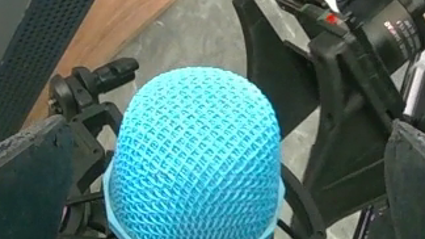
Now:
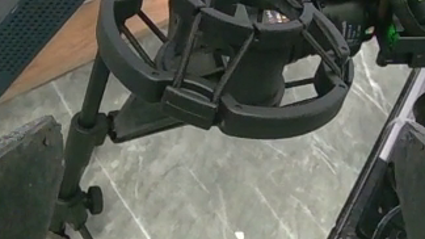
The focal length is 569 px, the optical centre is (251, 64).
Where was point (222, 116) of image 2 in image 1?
moved
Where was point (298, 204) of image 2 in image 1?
hidden
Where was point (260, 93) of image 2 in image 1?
moved
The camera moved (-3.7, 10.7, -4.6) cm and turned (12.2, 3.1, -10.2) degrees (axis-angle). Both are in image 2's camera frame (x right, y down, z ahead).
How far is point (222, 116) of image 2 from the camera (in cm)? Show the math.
Match in image 1: it moved, so can't triangulate
Estimated depth ≈ 17.2 cm
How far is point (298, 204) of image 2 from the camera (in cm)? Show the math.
Match in image 1: hidden, so can't triangulate
Estimated depth ≈ 57.6 cm
